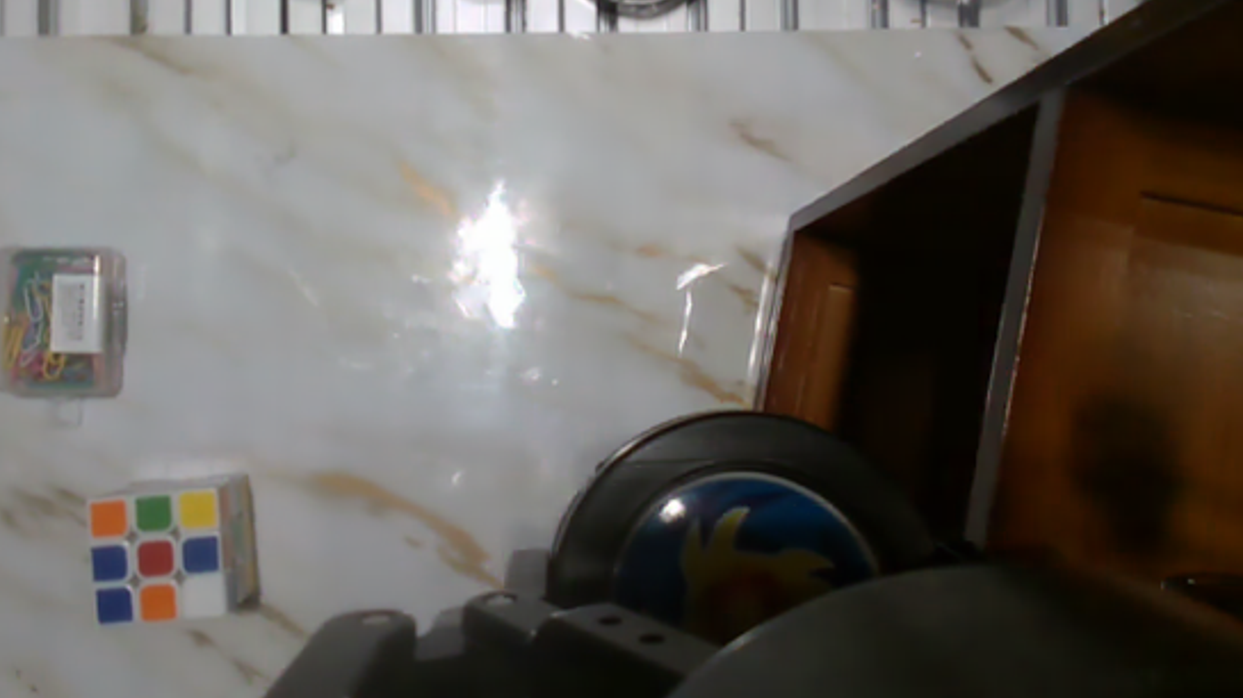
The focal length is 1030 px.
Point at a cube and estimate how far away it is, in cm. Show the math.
Pixel: (172, 530)
Edge pixels: (92, 556), (254, 543)
Apparent size = sqrt((254 - 92)**2 + (556 - 543)**2) = 163 px
True size ~ 6.9 cm
Distance from the camera = focal length * true size / apparent size = 1030 * 6.9 / 163 = 43.6 cm
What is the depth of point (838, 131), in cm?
51.3
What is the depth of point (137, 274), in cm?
49.9
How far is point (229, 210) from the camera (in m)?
0.501
